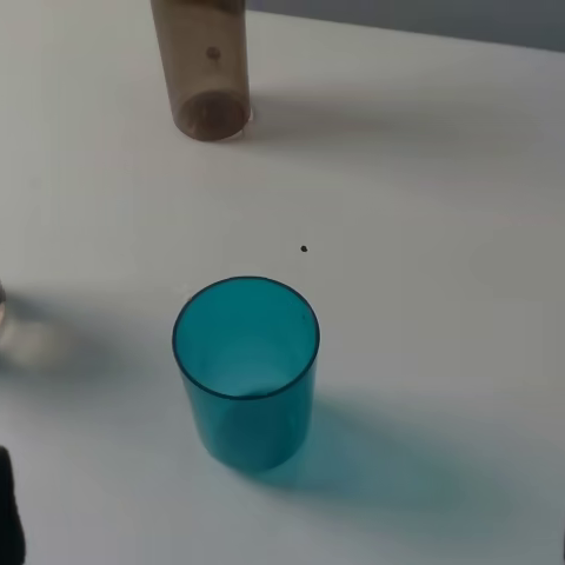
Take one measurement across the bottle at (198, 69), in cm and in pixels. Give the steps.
Actual span ≈ 6.1 cm
Endpoints: (164, 71), (246, 67)
Span in pixels = √((246 - 164)² + (71 - 67)²) = 82 px
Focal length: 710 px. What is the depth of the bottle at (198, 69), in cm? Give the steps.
Depth = focal length × actual span / span in pixels = 710 × 6.1 / 82 = 52.8 cm
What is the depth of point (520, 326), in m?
0.456
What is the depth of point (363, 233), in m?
0.504
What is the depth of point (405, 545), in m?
0.375
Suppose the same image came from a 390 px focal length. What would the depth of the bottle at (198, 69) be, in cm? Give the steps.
Depth = focal length × actual span / span in pixels = 390 × 6.1 / 82 = 29.0 cm
